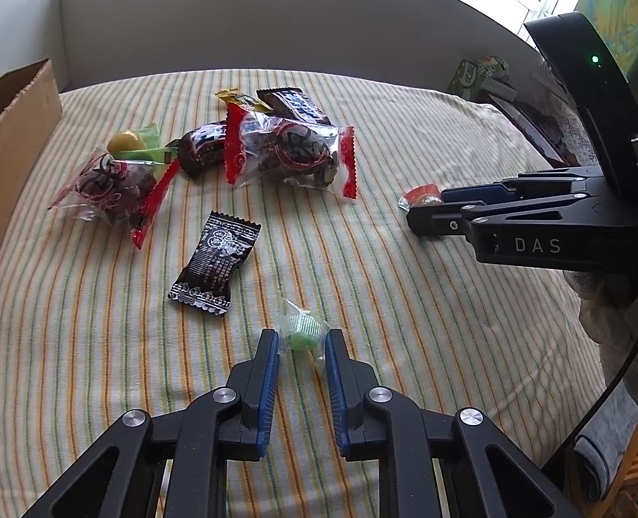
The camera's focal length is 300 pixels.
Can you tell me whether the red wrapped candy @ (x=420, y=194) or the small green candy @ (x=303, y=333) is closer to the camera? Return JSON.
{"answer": "small green candy"}
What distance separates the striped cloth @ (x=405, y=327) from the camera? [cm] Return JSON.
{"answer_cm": 14.5}
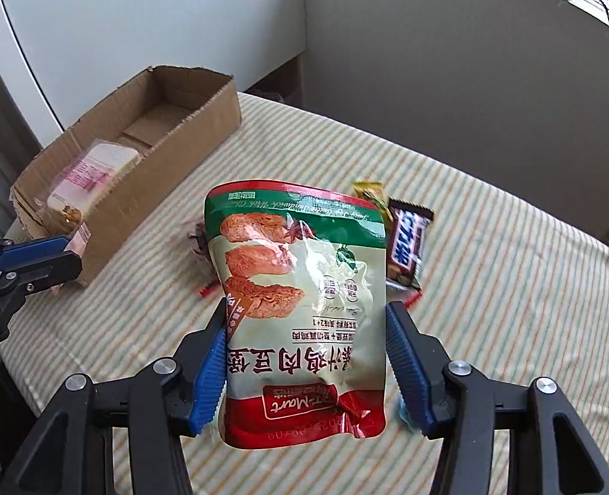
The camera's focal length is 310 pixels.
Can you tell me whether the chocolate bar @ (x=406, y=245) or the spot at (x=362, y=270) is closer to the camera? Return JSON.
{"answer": "spot at (x=362, y=270)"}
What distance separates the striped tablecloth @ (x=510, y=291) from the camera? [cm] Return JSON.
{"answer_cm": 22.0}
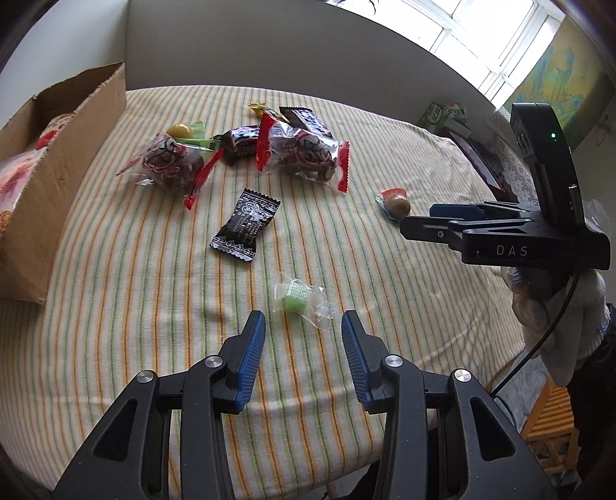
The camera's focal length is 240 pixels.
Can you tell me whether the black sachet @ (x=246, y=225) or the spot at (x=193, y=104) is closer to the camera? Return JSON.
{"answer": "black sachet @ (x=246, y=225)"}
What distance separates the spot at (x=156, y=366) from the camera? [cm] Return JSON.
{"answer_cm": 9.5}
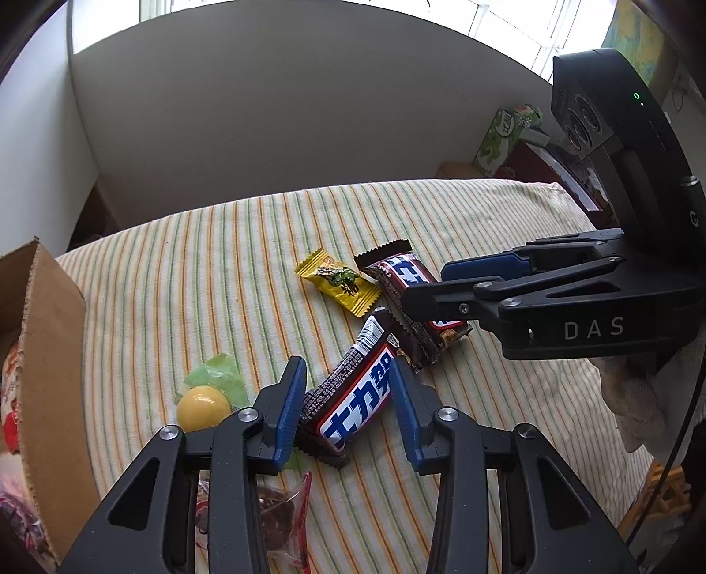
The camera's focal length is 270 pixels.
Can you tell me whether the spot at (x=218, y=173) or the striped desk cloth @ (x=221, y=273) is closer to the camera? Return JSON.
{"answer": "striped desk cloth @ (x=221, y=273)"}
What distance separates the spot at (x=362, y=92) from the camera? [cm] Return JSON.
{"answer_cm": 49.7}
